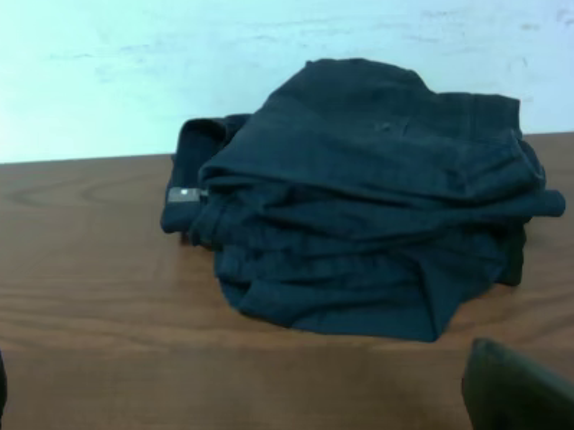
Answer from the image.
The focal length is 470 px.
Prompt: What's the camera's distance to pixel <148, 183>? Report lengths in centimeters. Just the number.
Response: 55.6

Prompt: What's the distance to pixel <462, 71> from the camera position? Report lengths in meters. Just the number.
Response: 0.582

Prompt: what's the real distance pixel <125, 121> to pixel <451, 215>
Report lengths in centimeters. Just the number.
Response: 43.8

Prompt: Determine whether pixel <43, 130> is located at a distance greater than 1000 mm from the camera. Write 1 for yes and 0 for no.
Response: 0

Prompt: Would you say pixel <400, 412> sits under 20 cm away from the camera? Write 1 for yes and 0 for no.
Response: 0

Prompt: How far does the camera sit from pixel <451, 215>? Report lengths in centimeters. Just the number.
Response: 34.5

